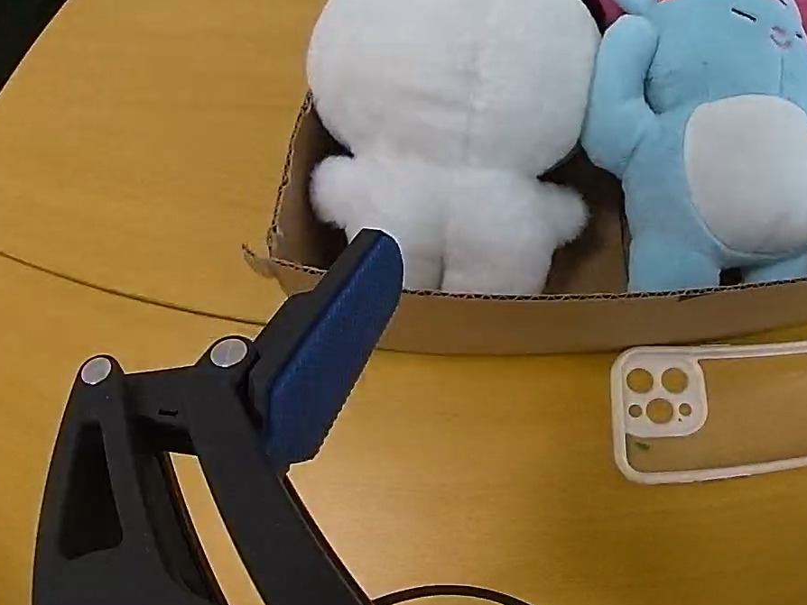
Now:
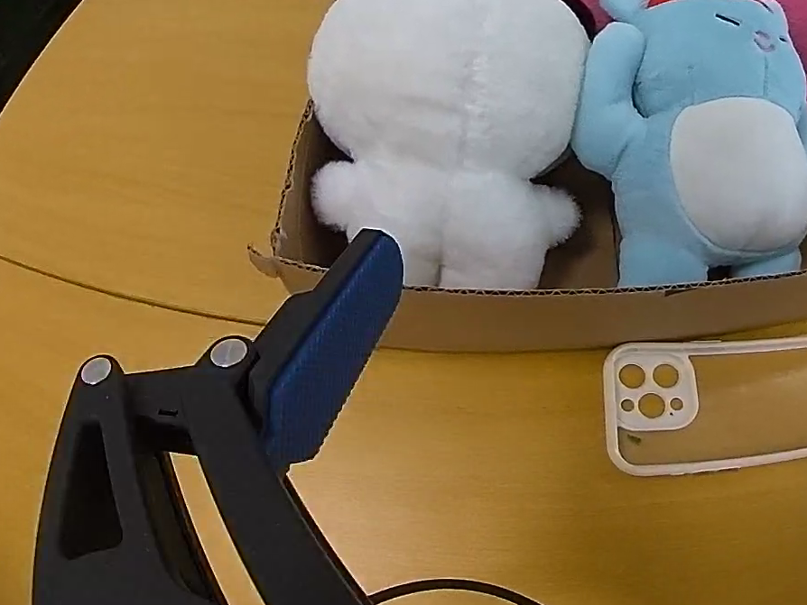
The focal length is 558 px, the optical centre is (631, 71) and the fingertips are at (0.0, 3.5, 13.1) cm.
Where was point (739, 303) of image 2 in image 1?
[749, 306]
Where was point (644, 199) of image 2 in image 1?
[656, 198]
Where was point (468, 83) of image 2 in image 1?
[472, 77]
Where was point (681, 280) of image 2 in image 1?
[693, 285]
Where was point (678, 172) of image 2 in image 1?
[691, 171]
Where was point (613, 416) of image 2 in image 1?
[620, 421]
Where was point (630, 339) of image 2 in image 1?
[638, 343]
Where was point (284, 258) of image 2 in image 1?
[281, 259]
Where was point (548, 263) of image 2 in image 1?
[555, 263]
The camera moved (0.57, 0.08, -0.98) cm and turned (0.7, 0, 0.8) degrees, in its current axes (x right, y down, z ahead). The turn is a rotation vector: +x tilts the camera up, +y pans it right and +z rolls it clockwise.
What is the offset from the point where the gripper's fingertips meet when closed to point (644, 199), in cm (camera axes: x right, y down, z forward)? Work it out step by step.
Same point in image 1: (656, 198)
Lens distortion: too large to triangulate
Depth ~ 26.8 cm
Right of the camera ~ 0.7 cm
Down from the camera ~ 6.3 cm
From the fingertips = (right, down, depth) - fingertips = (0.7, 6.3, 26.8) - (0.0, 3.5, 13.1) = (0.7, 2.8, 13.7) cm
Is that point where the fingertips would close? no
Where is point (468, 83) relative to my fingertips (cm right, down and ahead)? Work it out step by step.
Same point in image 1: (472, 77)
Lens distortion: small
Without the rotation = (472, 77) rotated by (-0.7, 0, -0.8) degrees = (472, 86)
Shift in x = 472 - 468 = 4 px, too small to triangulate
Depth ~ 23.9 cm
Right of the camera ~ -7.2 cm
Down from the camera ~ 0.5 cm
From the fingertips = (right, down, depth) - fingertips = (-7.2, 0.5, 23.9) - (0.0, 3.5, 13.1) = (-7.2, -3.0, 10.8) cm
Is that point where the fingertips would close? no
